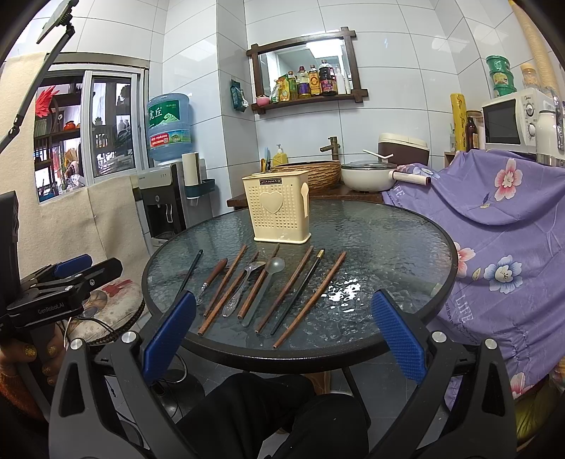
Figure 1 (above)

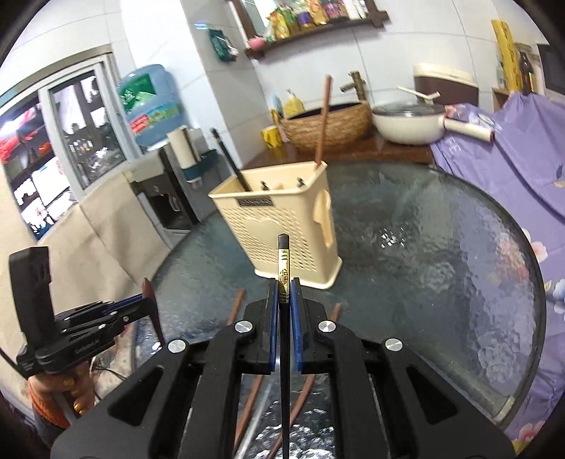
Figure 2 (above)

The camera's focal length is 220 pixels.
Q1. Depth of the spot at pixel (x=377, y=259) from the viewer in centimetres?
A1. 30.3 cm.

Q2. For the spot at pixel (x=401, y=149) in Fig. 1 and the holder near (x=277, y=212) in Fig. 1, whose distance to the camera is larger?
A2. The spot at pixel (x=401, y=149) in Fig. 1.

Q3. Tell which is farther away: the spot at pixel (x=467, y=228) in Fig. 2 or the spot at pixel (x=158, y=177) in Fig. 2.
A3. The spot at pixel (x=158, y=177) in Fig. 2.

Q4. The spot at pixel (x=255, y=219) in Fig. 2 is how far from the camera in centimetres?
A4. 26.1 cm.

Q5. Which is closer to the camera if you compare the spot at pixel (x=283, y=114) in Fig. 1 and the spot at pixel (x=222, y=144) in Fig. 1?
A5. The spot at pixel (x=222, y=144) in Fig. 1.

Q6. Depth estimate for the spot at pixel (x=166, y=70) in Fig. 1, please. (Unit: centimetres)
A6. 107.6 cm.

